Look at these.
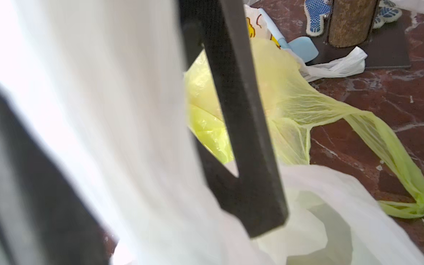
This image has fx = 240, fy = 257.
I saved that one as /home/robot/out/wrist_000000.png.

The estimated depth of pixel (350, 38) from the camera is 44.2 centimetres.
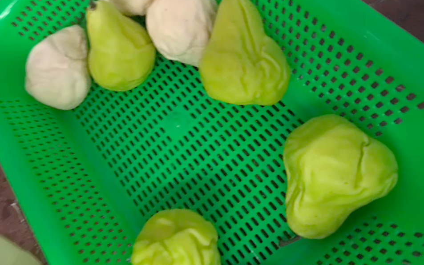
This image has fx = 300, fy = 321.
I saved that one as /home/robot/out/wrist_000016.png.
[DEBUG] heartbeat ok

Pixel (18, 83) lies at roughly 28.8 centimetres from the camera.
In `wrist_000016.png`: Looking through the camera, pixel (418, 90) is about 21.2 centimetres away.
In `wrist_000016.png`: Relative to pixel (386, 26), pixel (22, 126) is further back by 4.6 centimetres.
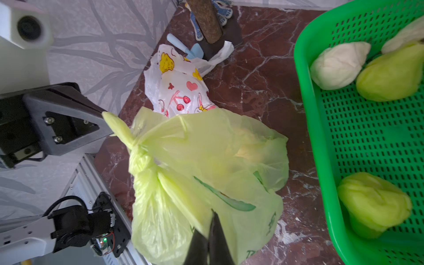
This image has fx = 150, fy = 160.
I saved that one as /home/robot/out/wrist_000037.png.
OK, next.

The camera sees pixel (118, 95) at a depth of 64.3 centimetres.
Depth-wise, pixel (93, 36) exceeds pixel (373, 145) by 24.5 centimetres.
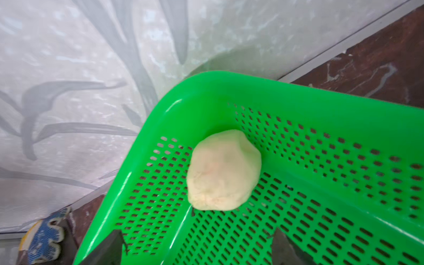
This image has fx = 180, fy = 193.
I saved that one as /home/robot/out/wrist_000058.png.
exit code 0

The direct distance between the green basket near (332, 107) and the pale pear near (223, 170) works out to 8.9 centimetres.
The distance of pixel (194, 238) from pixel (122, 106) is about 17.6 centimetres.
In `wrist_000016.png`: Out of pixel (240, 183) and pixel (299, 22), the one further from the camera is pixel (240, 183).
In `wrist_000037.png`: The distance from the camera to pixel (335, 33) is 26.7 centimetres.
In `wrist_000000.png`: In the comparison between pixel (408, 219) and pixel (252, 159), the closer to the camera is pixel (252, 159).
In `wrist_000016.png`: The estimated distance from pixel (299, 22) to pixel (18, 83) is 27.7 centimetres.
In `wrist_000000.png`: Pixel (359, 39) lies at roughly 44.4 centimetres from the camera.
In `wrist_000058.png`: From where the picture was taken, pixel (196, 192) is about 16.6 centimetres away.
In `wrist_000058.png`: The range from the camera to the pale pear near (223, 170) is 15.8 centimetres.
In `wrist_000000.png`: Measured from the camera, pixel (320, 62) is 44.6 centimetres away.
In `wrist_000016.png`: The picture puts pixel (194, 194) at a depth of 29.4 centimetres.
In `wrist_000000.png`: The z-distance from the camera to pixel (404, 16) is 47.7 centimetres.
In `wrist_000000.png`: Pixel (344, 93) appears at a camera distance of 40.4 centimetres.
